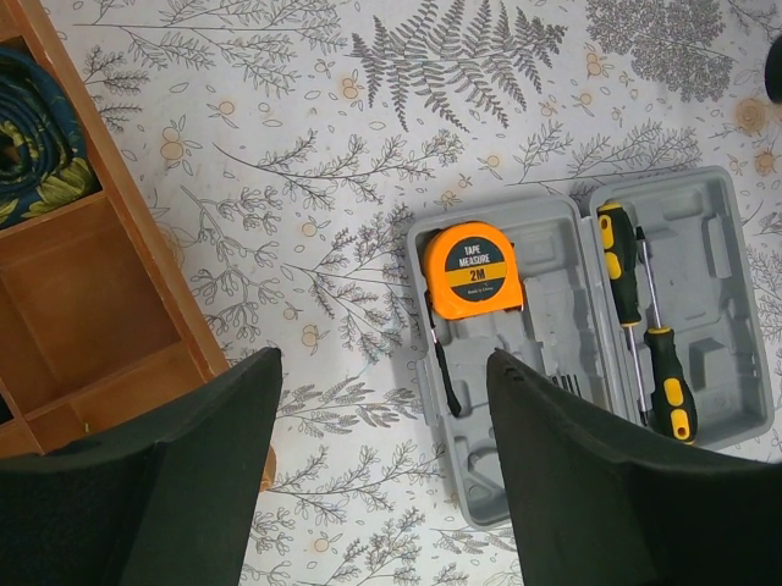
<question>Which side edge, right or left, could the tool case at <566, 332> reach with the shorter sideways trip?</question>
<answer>Right</answer>
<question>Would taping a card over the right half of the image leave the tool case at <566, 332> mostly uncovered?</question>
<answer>No</answer>
